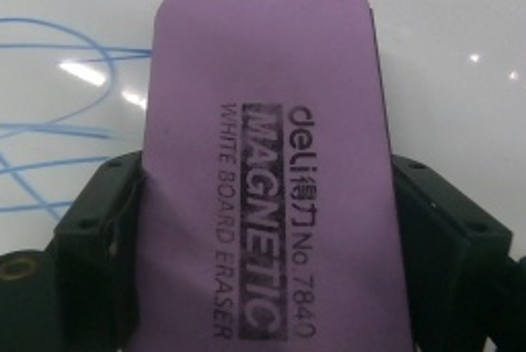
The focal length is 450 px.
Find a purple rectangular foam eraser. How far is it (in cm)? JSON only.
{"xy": [274, 326], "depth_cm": 7.1}
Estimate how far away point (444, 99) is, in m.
0.13
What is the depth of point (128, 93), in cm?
12.9
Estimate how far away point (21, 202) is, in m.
0.12
